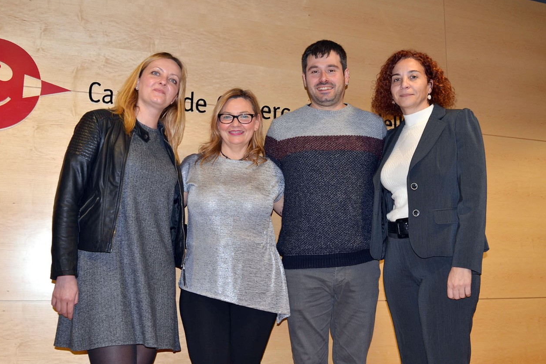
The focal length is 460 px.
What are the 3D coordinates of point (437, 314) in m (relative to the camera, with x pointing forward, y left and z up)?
(1.96, -0.70, -0.56)

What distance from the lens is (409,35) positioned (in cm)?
351

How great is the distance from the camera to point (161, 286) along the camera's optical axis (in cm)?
202

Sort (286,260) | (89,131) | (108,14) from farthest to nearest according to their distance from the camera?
(108,14)
(286,260)
(89,131)

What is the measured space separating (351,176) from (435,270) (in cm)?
62

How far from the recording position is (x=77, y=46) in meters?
2.73

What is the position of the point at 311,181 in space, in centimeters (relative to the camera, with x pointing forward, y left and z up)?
(237, -20, 0)

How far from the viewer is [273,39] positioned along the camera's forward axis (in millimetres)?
3146

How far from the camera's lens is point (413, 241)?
6.67ft

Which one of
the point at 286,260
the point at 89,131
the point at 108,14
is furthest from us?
the point at 108,14

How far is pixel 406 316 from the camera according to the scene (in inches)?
84.4

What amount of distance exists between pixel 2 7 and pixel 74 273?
5.77ft

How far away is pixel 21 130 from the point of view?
2.60m

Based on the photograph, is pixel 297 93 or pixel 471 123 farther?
pixel 297 93

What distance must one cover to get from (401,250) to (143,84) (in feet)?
4.76

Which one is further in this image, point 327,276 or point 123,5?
point 123,5

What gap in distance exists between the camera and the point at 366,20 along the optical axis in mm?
3406

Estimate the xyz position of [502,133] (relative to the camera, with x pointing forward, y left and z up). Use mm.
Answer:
(3640, -1804, 383)

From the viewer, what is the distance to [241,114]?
2.42 metres

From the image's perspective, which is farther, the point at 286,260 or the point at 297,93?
the point at 297,93

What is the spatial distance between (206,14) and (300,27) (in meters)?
0.66

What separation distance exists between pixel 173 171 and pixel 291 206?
63cm

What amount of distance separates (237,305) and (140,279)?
0.47 m
